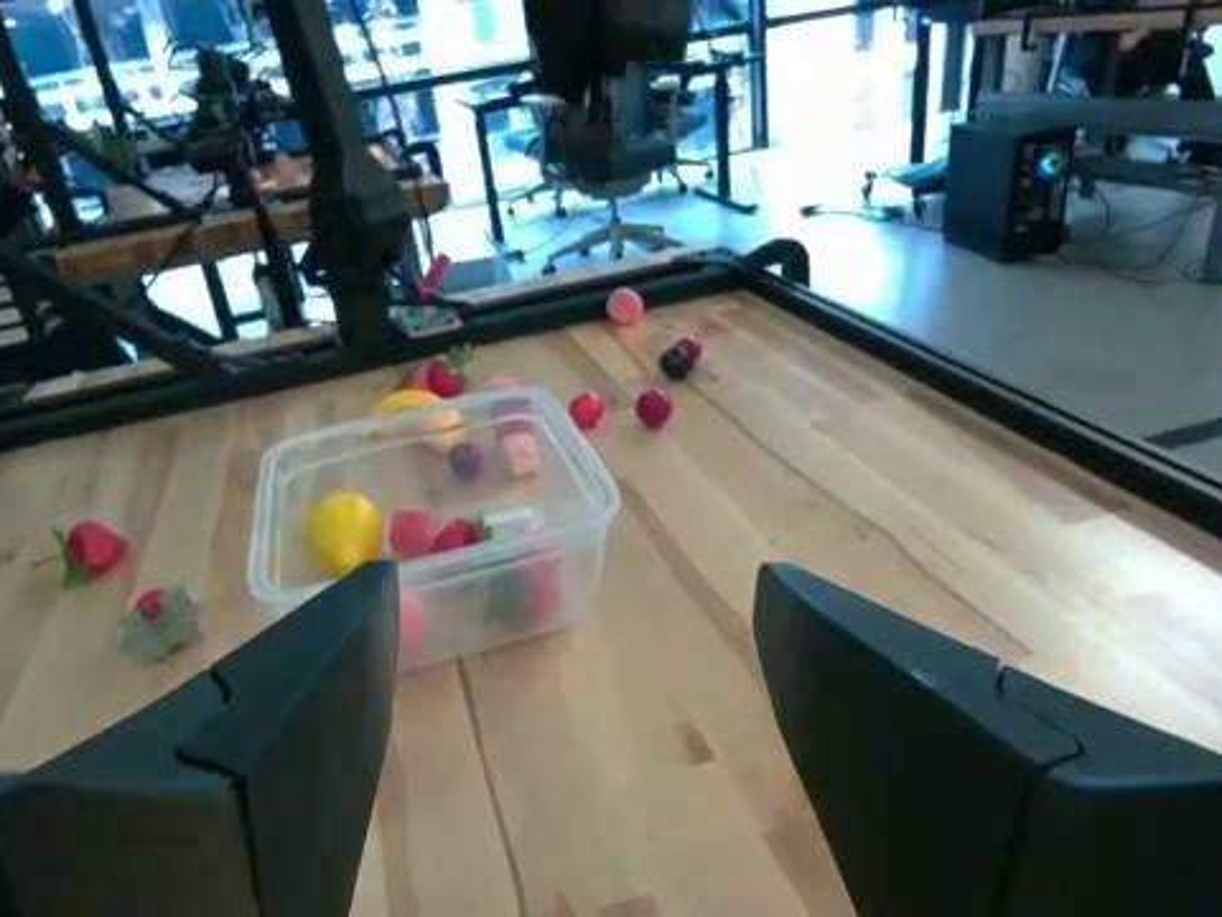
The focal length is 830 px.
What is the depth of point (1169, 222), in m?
3.157
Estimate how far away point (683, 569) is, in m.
0.432
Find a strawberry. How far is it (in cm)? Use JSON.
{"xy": [92, 546], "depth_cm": 51.4}
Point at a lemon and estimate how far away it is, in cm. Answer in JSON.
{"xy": [347, 523], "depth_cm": 45.2}
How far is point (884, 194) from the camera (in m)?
3.844
